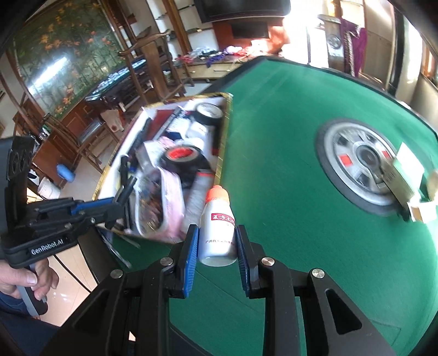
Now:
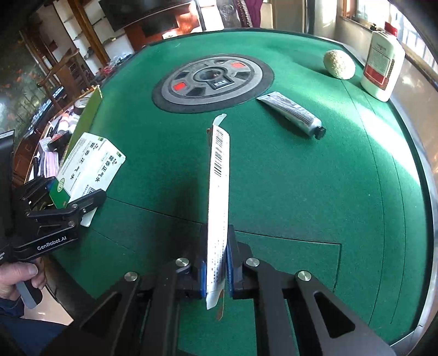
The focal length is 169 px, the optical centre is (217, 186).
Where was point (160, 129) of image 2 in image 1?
[340, 219]
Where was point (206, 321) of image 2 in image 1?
out of view
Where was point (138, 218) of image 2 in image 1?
hidden
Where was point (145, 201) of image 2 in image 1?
hidden
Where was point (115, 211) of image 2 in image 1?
hidden
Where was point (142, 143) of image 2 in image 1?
[322, 228]
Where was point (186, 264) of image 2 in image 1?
on the gripper
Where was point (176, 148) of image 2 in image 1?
[354, 250]
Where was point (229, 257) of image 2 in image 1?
on the gripper
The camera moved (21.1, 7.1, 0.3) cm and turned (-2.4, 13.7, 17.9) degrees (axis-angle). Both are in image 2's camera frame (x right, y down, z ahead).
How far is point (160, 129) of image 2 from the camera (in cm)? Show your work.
Same point in image 1: (340, 219)
Lens distortion: too large to triangulate
Depth ≈ 22.3 cm
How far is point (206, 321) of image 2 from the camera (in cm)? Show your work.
Same point in image 1: out of view, so can't triangulate
Depth ≈ 11.4 cm
